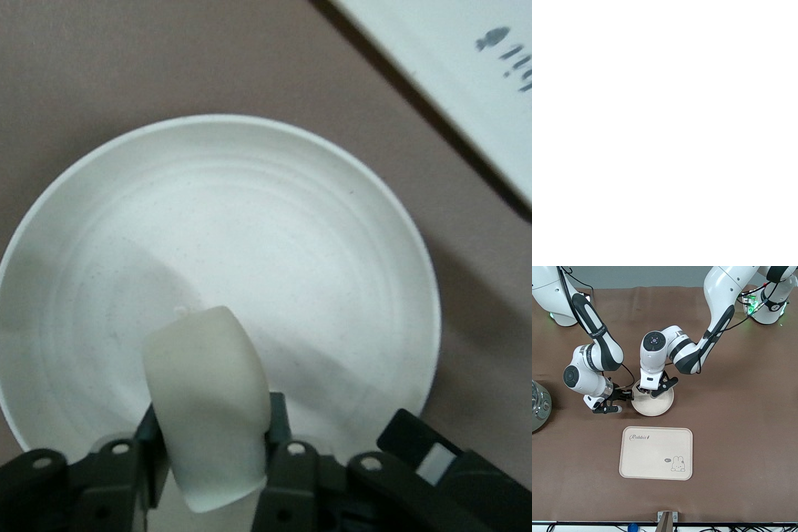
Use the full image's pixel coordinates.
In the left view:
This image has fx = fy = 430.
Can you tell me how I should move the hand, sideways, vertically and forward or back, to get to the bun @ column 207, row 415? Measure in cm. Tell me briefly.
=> Should be 0.1 centimeters left, 2.1 centimeters up and 3.3 centimeters back.
